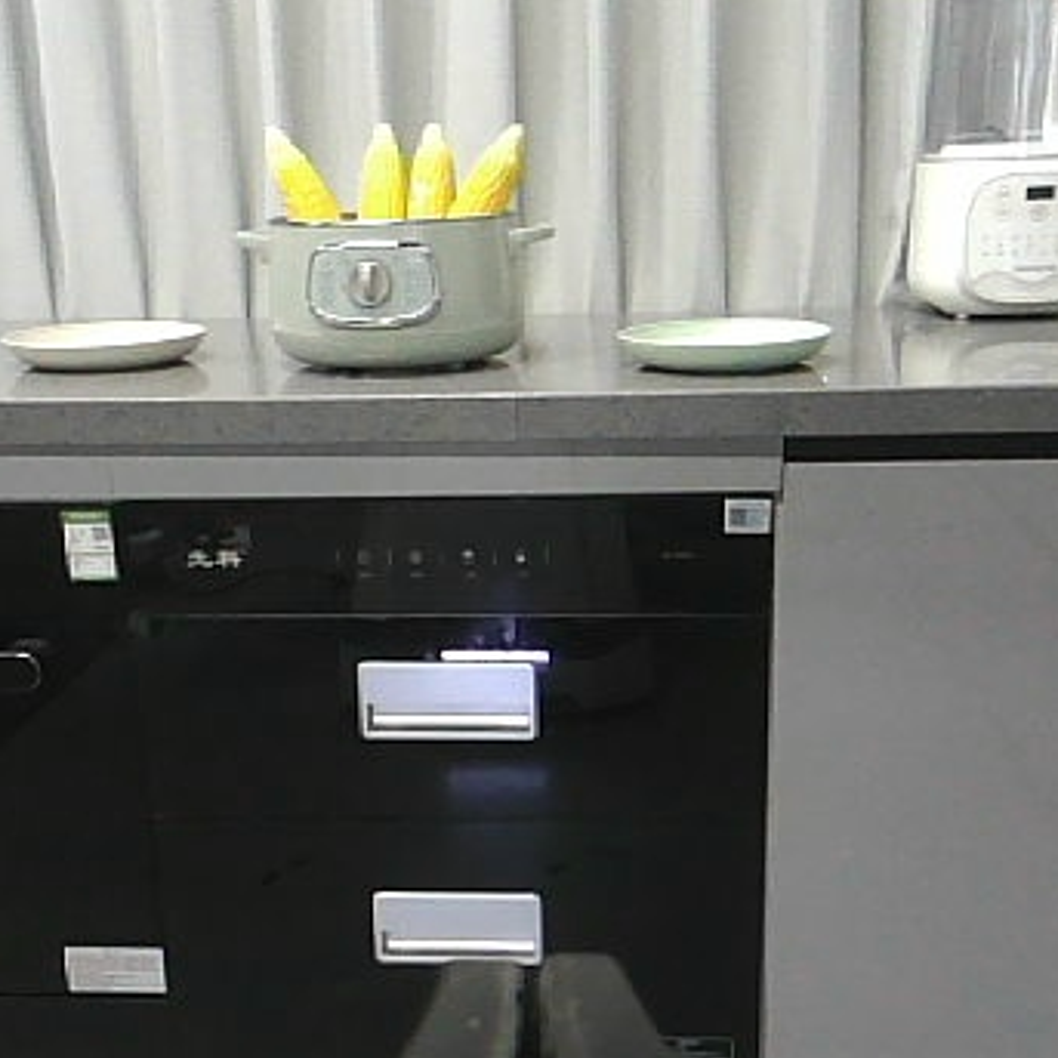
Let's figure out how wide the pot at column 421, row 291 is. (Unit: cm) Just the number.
12.2

